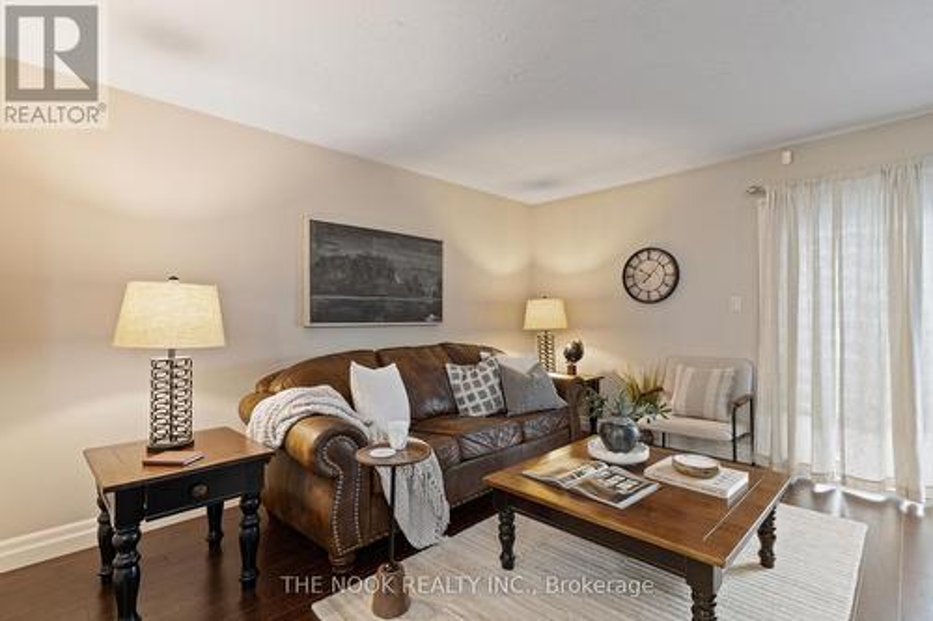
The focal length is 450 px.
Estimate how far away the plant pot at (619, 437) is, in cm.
227.1
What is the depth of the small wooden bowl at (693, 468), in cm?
206.1
